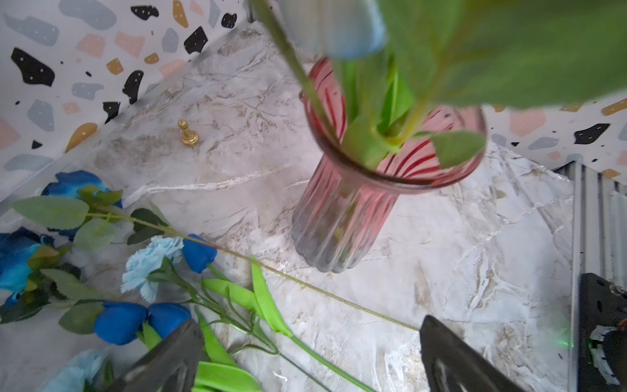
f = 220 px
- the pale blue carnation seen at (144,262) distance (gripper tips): 21 cm
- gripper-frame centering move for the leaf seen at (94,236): left: 24 cm, down: 5 cm
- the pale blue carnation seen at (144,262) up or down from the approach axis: down
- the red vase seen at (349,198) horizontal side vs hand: right
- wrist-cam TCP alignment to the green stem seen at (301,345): left: 1 cm, down: 16 cm
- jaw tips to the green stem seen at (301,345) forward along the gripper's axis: 9 cm
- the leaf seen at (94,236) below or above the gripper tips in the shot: above
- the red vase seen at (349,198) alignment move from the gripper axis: right: 3 cm, up: 2 cm
